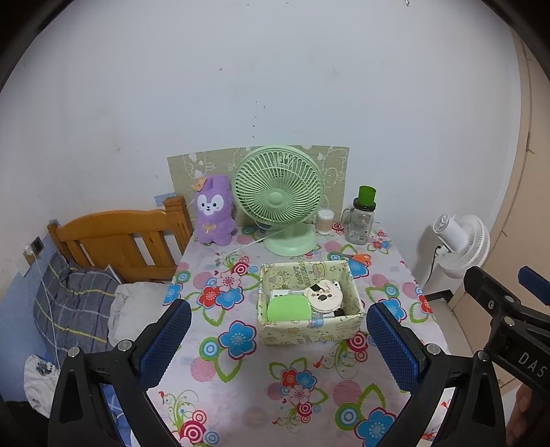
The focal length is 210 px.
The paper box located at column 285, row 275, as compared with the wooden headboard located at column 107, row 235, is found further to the right in the image.
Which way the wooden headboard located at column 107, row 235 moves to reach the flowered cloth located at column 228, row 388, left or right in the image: right.
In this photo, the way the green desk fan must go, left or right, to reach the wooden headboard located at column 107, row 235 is left.
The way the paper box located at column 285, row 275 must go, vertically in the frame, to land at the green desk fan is up.
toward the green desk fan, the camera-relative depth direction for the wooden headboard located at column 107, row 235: closer
